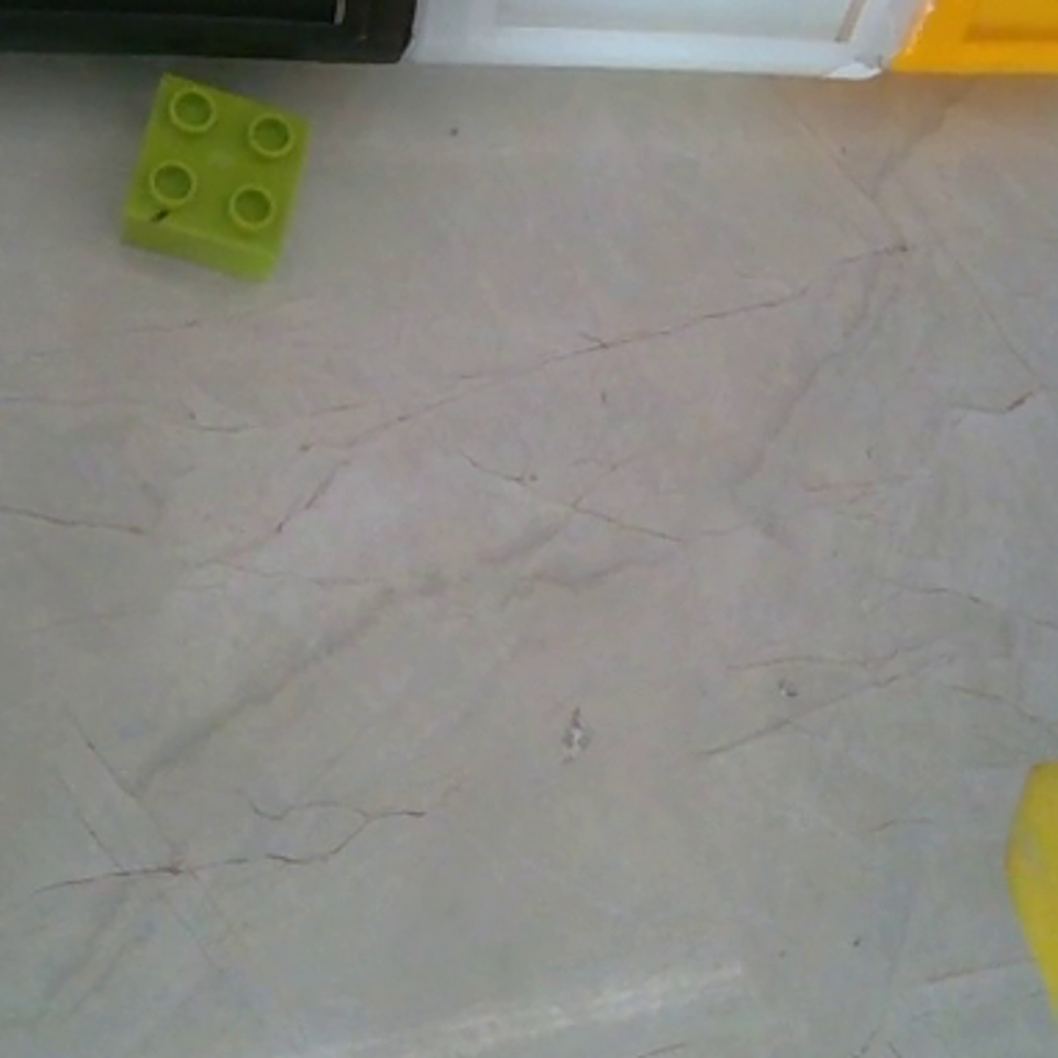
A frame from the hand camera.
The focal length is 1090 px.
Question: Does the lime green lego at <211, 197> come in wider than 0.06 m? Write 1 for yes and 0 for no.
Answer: 0

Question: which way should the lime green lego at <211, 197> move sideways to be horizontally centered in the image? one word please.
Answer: right

